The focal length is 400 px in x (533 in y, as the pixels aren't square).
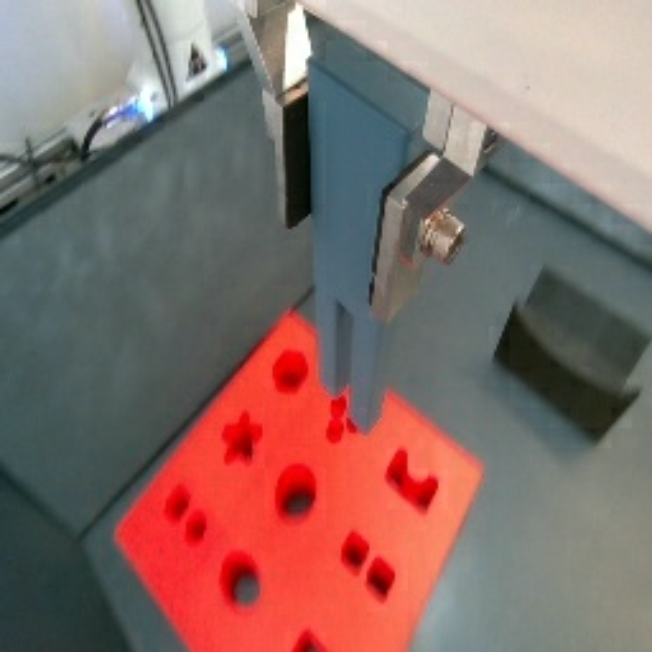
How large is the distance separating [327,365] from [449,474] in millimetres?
192

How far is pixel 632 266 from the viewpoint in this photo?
0.51 meters

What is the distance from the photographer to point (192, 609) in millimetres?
310

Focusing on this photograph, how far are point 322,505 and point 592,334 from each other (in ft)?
1.12

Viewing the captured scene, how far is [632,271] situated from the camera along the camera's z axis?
0.51m

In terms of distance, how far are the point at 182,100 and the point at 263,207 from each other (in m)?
0.12

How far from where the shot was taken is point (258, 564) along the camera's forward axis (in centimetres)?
32.3

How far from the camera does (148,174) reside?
0.42 m

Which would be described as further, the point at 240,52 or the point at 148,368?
the point at 240,52

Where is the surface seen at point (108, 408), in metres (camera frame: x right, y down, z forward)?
(-0.212, 0.061, 0.399)

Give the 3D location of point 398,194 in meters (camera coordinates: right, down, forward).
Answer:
(0.021, -0.026, 0.105)

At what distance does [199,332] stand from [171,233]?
86 millimetres

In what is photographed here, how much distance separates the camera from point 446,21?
0.07m

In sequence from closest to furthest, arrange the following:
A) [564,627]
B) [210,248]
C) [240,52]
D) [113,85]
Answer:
[564,627] → [210,248] → [113,85] → [240,52]

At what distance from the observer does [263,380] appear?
403 millimetres

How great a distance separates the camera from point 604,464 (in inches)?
15.58

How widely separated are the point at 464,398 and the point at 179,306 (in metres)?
0.32

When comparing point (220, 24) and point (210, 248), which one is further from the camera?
point (220, 24)

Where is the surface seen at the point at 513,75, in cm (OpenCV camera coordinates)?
(3.2, -3.1, 6.5)

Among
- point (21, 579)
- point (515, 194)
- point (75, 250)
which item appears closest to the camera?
point (21, 579)

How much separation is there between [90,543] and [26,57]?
24.60 inches

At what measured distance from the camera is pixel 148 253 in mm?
417

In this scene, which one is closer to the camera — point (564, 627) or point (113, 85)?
point (564, 627)
